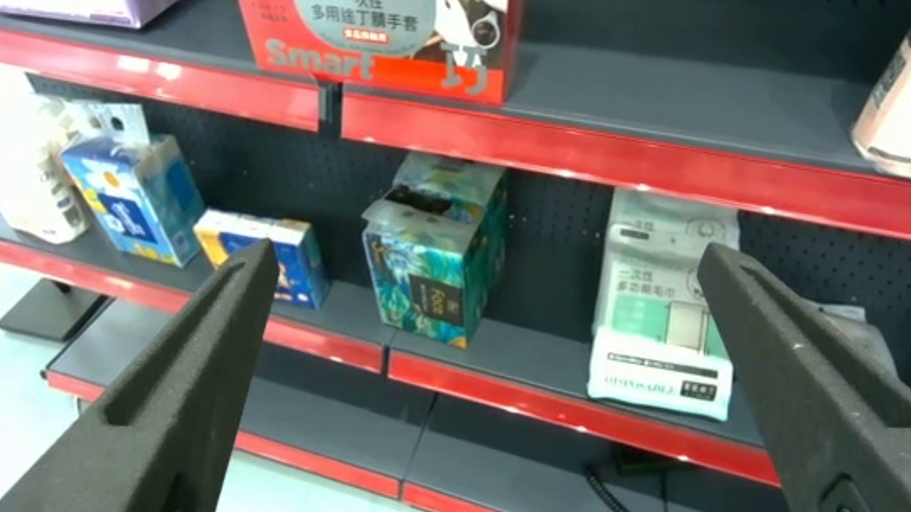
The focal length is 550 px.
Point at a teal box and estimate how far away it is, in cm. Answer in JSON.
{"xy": [132, 176], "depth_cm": 72.1}
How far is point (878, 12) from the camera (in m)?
0.552
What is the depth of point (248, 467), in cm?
113.6
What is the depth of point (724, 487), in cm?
96.3
